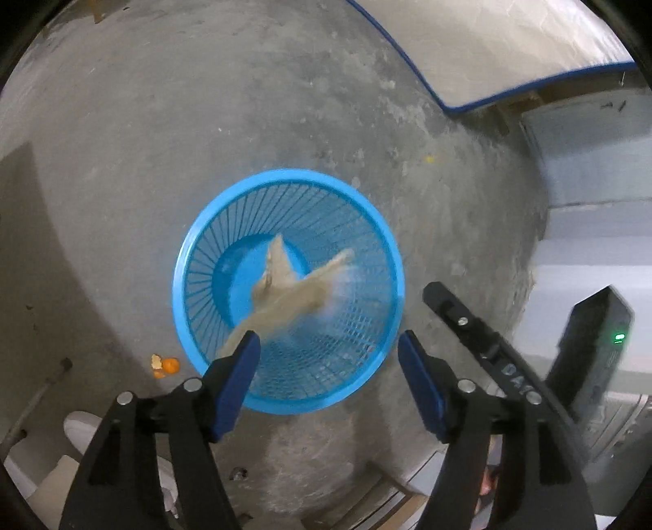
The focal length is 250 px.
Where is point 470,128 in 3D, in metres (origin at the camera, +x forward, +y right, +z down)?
(0.762, 0.581, -0.589)

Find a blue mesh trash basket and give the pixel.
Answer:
[383, 245]

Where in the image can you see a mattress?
(509,45)

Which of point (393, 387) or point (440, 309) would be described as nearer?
point (440, 309)

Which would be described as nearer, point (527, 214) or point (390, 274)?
point (390, 274)

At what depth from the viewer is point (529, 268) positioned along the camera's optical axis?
3.434ft

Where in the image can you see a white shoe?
[82, 427]

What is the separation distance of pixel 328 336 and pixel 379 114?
55.0 cm

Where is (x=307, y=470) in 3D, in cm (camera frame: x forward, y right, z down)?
(46.1, -4.4, 46.4)

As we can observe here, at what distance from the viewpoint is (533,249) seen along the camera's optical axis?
1093 millimetres

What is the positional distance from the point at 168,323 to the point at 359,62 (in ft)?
2.565

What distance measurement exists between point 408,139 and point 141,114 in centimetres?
64.0

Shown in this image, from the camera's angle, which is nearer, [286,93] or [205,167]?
[205,167]

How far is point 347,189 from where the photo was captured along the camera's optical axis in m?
0.255

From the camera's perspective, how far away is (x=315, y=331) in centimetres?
35.4

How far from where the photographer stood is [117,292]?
0.303m

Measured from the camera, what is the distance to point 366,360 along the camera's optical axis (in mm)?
282

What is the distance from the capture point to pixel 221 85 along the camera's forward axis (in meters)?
0.363

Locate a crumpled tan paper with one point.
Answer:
[293,293]

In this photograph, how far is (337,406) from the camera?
0.492 m

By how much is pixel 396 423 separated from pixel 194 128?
0.829 metres
